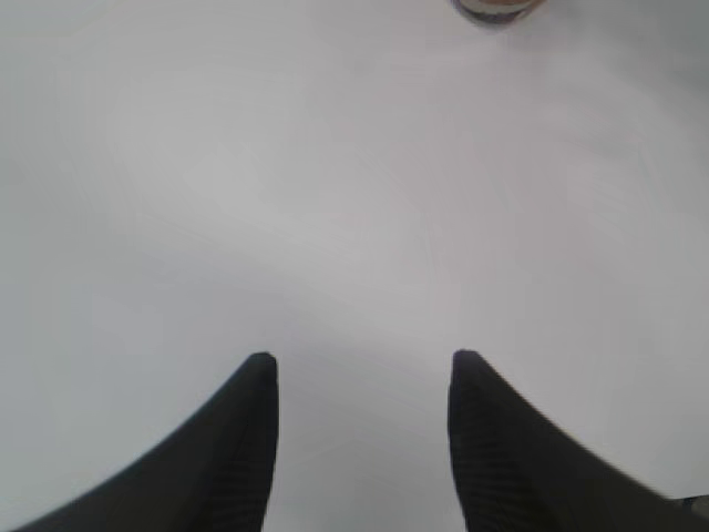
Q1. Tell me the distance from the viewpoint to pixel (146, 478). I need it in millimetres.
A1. approximately 73 mm

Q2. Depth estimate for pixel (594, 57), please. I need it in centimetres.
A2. approximately 31.4 cm

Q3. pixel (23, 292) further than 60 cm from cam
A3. no

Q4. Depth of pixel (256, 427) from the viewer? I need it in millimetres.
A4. approximately 97 mm

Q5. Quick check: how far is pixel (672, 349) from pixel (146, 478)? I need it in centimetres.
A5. approximately 33.0 cm

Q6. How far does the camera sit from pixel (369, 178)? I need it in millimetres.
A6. approximately 292 mm

